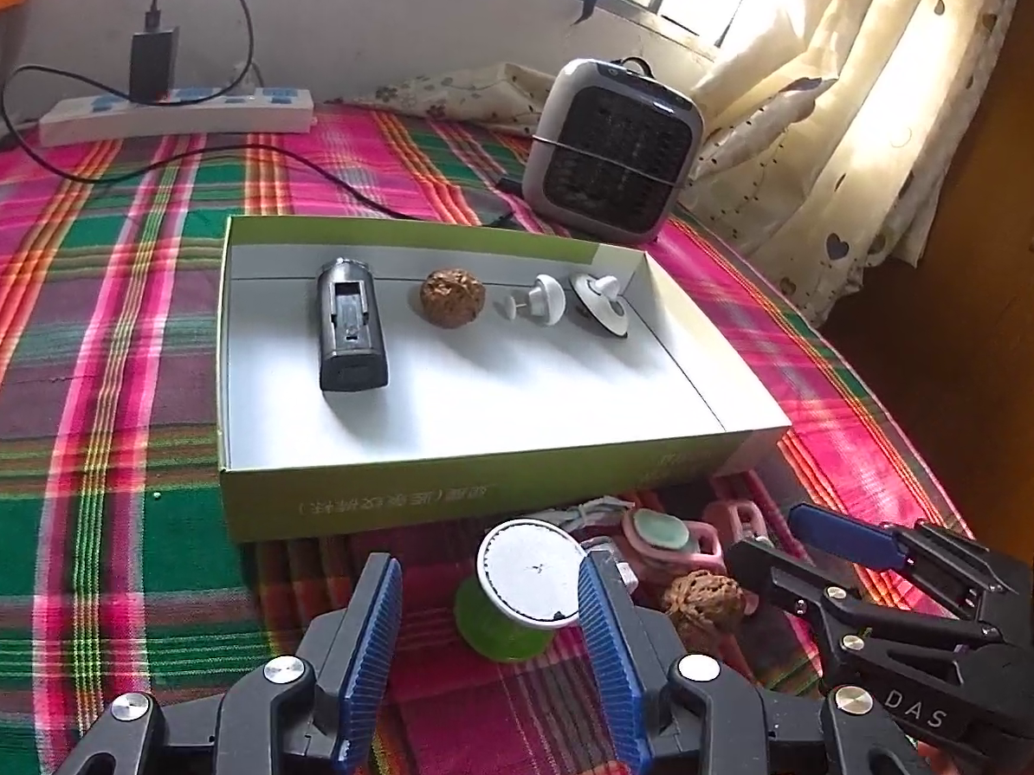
Suppose someone exchanges the positions of the power strip and the walnut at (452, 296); where would the walnut sit relative to the power strip in the photo, left or right? -> Left.
Would the walnut lead if the walnut and the power strip got reeled in toward the camera together? -> Yes.
For someone standing across from the camera and looking straight back at it, is the power strip to the right or left of the walnut? -> Right.
In top-left-origin pixel coordinates, would checking whether the y of the walnut is below the y of the power strip numerically return true? -> No.
Applying a synthetic depth-of-field filter focused right near the lens, which would lose less detail, the walnut or the power strip? -> The walnut.
